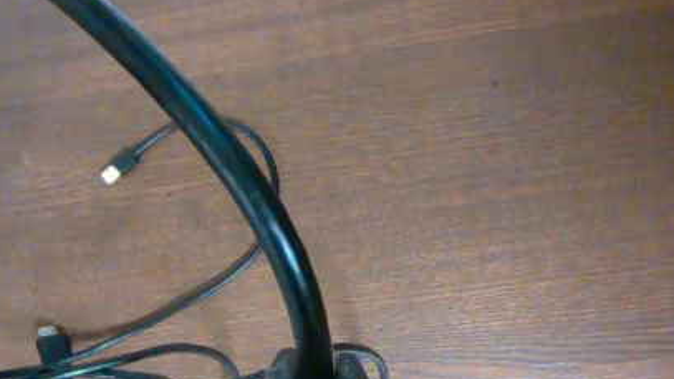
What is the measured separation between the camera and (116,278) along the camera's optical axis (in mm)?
419

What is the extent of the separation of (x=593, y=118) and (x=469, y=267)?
0.524 feet

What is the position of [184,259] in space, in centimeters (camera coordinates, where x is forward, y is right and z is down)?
(42.1, -12.0, 5.5)

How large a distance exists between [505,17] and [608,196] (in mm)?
170

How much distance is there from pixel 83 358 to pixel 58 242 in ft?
0.31

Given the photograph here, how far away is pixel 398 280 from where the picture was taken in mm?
413

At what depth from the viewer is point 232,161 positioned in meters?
0.08

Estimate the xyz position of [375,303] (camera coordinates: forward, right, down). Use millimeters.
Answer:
(410, 29, 86)

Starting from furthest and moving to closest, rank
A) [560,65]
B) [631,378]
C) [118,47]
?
[560,65]
[631,378]
[118,47]

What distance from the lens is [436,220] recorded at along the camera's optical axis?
1.385ft

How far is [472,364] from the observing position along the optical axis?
1.310ft

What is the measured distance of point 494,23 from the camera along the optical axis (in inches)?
17.99

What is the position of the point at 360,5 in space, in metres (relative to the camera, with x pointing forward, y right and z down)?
(0.464, 0.020, -0.159)

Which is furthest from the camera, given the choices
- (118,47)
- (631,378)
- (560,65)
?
(560,65)

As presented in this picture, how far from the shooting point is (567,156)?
0.43m

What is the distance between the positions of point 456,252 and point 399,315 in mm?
65

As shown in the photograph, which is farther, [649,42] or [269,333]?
[649,42]

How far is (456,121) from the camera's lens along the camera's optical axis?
439 mm

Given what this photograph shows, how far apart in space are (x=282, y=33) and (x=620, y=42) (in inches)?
11.19

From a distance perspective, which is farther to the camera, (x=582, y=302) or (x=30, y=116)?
(x=30, y=116)

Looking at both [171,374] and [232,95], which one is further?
[232,95]

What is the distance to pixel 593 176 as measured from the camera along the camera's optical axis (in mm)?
427

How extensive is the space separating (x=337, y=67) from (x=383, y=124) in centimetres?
6.4
